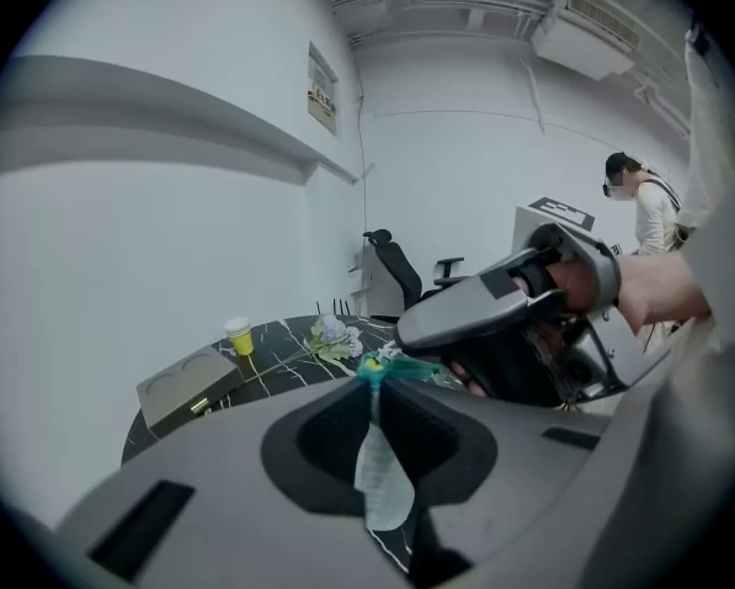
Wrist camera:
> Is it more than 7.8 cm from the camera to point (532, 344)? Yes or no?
Yes.
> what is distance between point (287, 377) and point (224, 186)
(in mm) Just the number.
693
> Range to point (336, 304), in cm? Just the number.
125.1
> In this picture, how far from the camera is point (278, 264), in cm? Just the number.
88.2
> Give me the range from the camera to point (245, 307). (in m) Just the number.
0.692
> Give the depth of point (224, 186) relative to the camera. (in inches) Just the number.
20.6
